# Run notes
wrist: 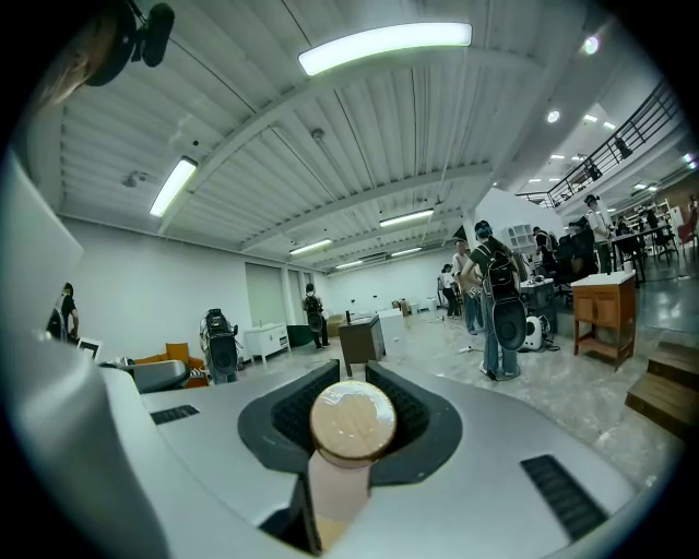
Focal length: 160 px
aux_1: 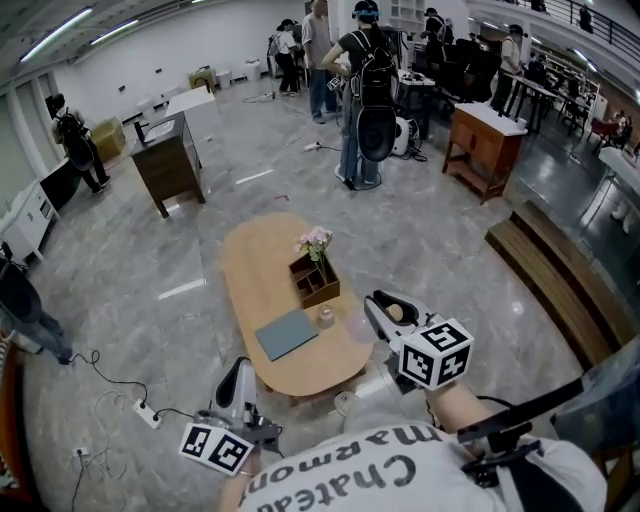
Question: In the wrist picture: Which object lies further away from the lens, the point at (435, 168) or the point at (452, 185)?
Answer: The point at (452, 185).

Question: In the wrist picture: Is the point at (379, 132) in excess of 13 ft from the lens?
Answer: No.

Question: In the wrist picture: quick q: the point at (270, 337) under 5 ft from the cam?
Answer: No.

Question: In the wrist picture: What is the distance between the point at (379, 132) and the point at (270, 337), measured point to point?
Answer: 14.8 ft.

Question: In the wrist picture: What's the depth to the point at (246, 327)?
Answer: 11.7 ft.

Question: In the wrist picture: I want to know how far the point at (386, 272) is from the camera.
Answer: 18.6 ft.

